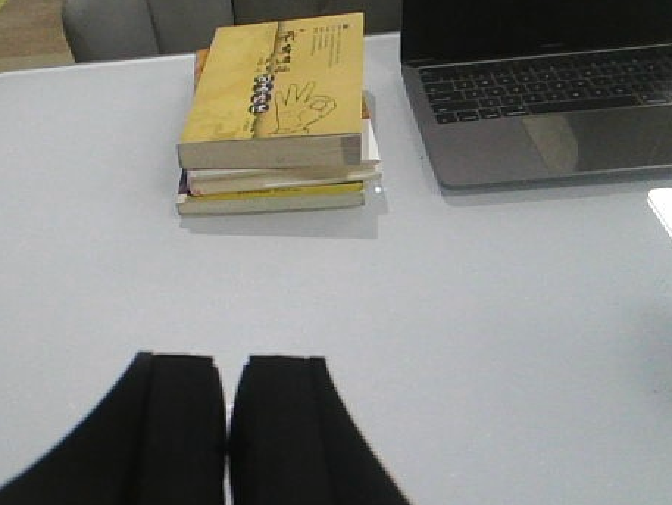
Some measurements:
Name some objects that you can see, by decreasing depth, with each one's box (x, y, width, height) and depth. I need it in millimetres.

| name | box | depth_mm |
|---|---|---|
| yellow book | [178, 13, 185, 155] | 605 |
| yellow book | [176, 177, 189, 38] | 579 |

